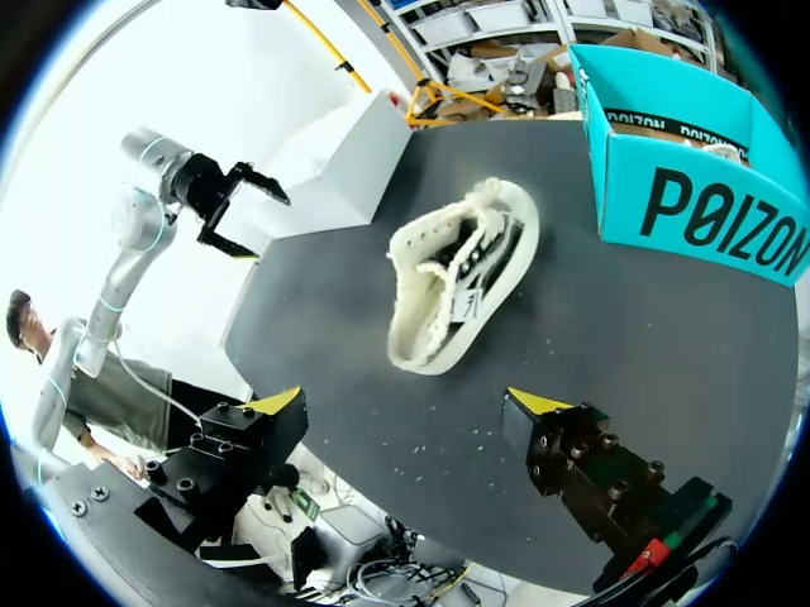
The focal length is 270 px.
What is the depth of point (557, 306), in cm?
26.0
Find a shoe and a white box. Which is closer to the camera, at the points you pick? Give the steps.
Shoe: pixel (461, 285), depth: about 24.8 cm
White box: pixel (355, 159), depth: about 42.4 cm
Depths: 24.8 < 42.4
Closer: shoe
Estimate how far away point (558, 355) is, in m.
0.24
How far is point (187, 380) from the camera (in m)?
1.15
